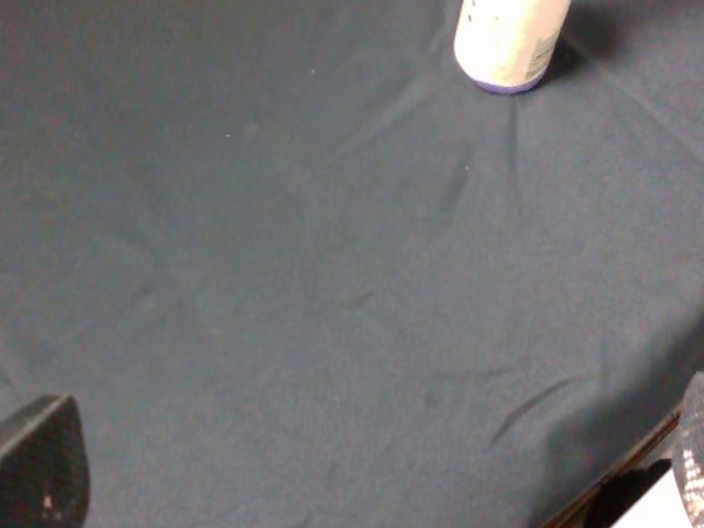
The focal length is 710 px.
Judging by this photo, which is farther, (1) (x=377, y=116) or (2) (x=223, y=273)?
(1) (x=377, y=116)

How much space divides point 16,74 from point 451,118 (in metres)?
0.29

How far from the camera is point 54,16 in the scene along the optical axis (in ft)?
1.61

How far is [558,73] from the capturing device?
47.8 cm

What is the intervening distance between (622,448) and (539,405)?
47mm

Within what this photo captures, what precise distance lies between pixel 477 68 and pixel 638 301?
176 millimetres

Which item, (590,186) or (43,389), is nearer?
(43,389)

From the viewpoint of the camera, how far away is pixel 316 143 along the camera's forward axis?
0.46 metres

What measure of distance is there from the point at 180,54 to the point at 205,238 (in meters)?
0.14

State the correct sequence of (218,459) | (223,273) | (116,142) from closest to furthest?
(218,459)
(223,273)
(116,142)

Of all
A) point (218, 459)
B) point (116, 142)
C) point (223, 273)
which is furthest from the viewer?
point (116, 142)

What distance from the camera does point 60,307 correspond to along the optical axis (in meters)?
0.41

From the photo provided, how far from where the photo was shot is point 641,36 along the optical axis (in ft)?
1.60

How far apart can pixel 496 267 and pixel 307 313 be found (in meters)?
0.11

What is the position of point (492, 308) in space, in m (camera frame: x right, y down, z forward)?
(0.080, 0.025, 0.408)

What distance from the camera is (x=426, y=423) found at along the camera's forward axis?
1.250 ft

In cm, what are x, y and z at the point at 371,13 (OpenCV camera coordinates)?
(1.4, -17.6, 49.9)

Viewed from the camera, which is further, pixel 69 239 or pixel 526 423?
pixel 69 239

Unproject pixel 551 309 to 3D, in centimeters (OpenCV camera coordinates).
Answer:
(11.3, 2.6, 40.8)

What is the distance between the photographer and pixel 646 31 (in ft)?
1.61

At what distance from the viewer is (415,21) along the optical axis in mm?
496

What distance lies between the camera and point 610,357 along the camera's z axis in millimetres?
396

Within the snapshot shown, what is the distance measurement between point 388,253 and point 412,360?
0.218ft
